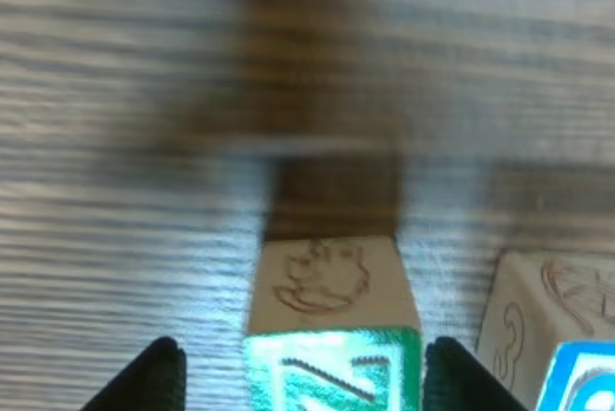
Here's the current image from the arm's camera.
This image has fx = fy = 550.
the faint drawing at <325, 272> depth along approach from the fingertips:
15 millimetres
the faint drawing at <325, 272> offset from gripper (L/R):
Right: 6 millimetres
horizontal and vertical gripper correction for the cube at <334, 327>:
Right: 7 millimetres; up: 12 millimetres
